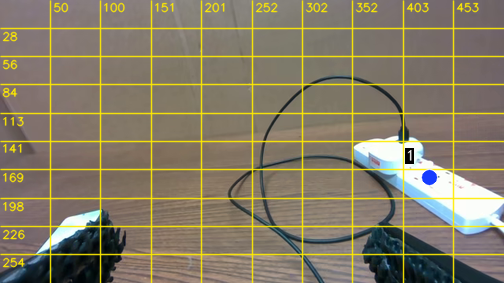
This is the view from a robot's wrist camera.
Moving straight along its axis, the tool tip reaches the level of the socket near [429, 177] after 21.7 cm.
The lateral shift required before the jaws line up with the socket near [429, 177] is 23.9 cm to the right.
